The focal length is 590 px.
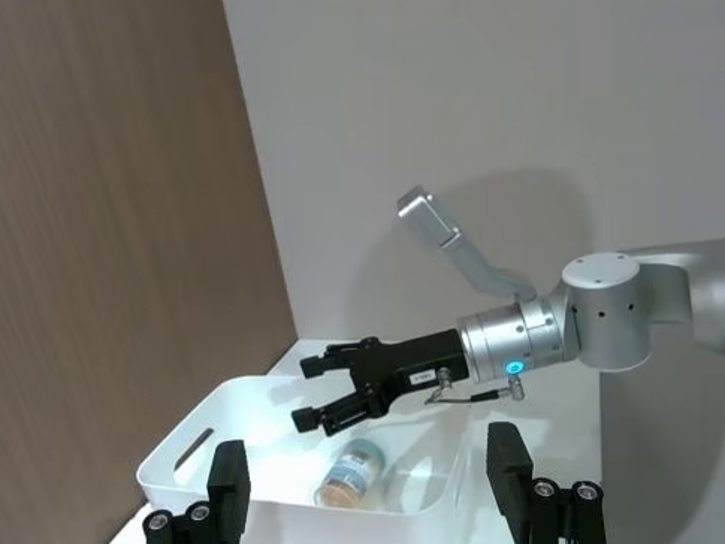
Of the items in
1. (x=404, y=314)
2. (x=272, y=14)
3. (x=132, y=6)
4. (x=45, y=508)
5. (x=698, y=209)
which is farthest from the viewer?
(x=404, y=314)

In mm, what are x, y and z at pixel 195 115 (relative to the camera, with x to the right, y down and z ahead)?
(-227, -212, 784)

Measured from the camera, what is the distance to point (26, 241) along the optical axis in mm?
552

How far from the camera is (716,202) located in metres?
0.735

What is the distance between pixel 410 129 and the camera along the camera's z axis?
816 mm

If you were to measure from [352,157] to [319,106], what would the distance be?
3.43 inches

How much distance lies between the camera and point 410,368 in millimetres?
486

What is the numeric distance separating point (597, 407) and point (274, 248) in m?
0.529

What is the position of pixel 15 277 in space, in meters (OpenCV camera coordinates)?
(-0.326, 0.005, 0.540)

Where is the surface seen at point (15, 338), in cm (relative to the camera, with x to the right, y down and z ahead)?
(-32.5, 6.2, 53.9)

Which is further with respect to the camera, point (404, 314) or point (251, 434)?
point (404, 314)

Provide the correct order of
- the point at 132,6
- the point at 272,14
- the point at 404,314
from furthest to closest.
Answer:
the point at 404,314 → the point at 272,14 → the point at 132,6

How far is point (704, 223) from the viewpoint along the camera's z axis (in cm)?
74.9

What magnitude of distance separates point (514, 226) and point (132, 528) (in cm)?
61.0

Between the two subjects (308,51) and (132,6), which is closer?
(132,6)

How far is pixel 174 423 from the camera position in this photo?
0.739 meters

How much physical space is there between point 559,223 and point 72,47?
631 mm

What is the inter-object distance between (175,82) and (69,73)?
168 mm

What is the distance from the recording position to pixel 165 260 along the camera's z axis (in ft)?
2.391

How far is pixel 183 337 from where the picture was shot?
0.757 meters

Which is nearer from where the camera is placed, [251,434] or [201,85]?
[251,434]

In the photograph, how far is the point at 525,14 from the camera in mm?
713

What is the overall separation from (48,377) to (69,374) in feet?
0.081
